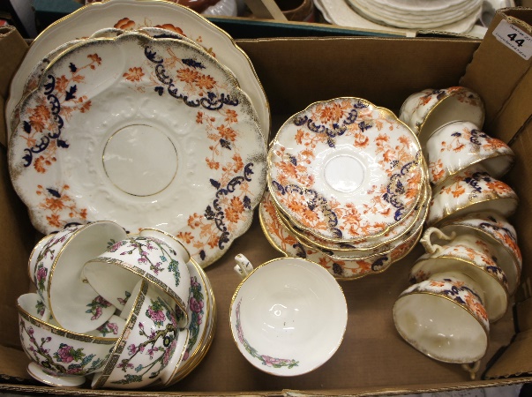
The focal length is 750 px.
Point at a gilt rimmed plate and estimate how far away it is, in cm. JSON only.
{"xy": [141, 144], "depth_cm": 64.2}
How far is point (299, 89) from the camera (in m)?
0.69
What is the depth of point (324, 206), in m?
0.62
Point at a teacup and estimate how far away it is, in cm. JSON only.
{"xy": [287, 315], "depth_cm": 62.7}
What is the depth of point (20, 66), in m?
0.62
